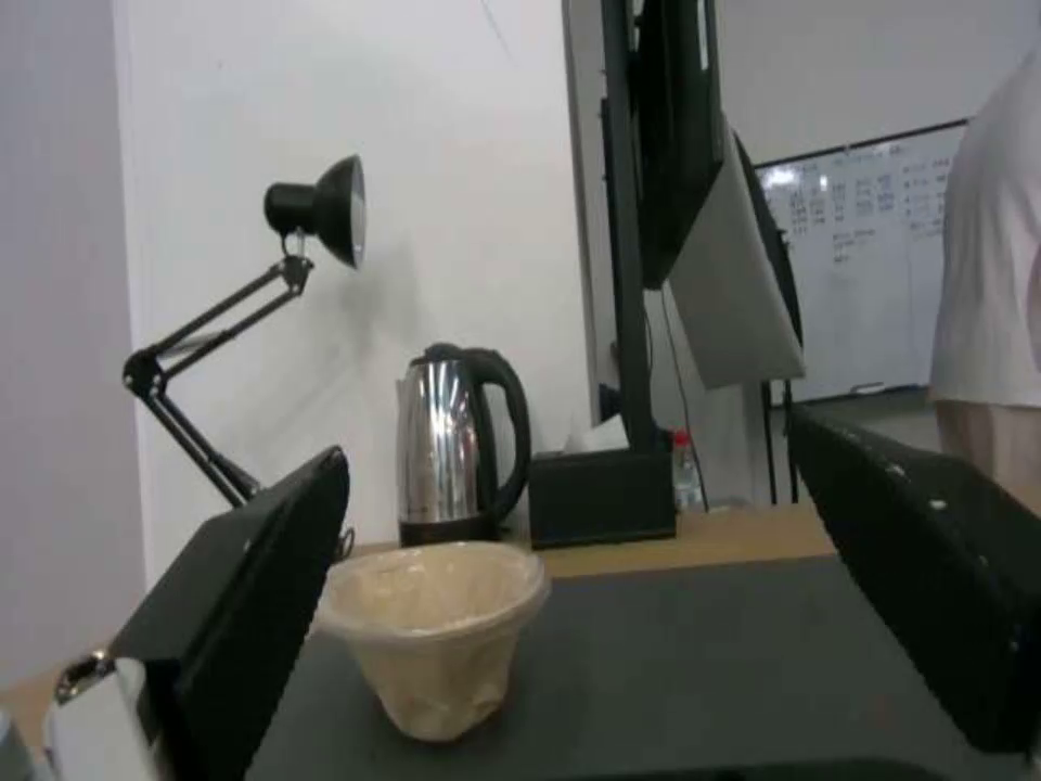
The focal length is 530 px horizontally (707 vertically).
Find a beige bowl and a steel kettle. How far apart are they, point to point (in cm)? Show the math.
Beige bowl: pixel (450, 657), depth ~ 28.6 cm
Steel kettle: pixel (453, 497), depth ~ 75.2 cm
Difference in the image plane ~ 5.7 cm
Depth difference = 75.2 - 28.6 = 46.6 cm
Distance = sqrt(difference in the image plane**2 + depth difference**2) = sqrt(5.7**2 + 46.6**2) = 46.9 cm
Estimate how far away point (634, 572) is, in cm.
59.5
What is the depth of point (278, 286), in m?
0.97
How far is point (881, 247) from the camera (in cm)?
243.0
